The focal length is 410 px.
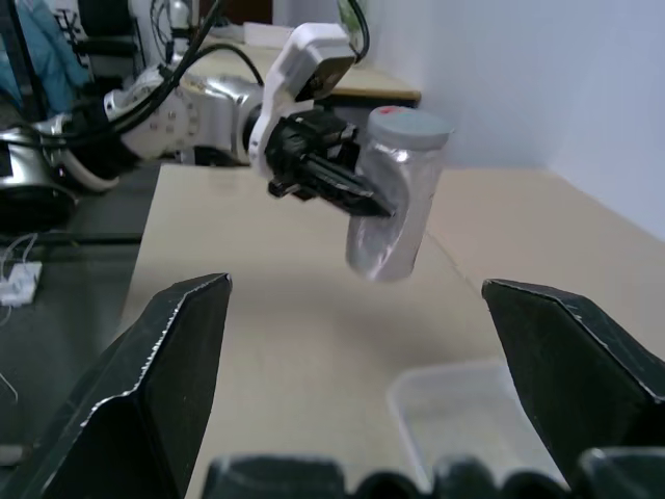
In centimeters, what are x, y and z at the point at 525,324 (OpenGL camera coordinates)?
(4.1, -1.6, -8.4)

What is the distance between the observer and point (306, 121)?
291 mm

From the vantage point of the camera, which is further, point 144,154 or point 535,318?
point 144,154

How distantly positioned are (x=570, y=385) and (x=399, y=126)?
0.704 feet

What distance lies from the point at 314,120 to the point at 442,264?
0.297m

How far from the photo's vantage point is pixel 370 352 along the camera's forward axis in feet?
1.246

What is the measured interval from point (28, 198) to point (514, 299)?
1.143 ft

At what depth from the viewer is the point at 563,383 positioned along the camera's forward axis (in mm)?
72

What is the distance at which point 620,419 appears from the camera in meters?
0.061

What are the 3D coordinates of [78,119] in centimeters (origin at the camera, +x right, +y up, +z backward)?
(-18.9, 10.0, -31.0)

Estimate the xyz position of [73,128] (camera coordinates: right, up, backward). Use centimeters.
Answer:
(-19.3, 9.2, -30.9)

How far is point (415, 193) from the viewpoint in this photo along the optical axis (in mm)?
270

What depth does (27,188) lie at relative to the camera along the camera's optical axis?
0.303m

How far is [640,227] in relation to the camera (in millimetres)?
678

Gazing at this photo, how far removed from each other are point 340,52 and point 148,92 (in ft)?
0.473

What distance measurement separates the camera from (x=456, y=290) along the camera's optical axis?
478mm

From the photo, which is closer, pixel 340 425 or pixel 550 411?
pixel 550 411

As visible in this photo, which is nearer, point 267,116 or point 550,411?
point 550,411

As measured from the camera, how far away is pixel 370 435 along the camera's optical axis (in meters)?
0.310

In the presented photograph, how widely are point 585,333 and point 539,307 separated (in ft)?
0.040

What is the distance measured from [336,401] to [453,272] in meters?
0.252
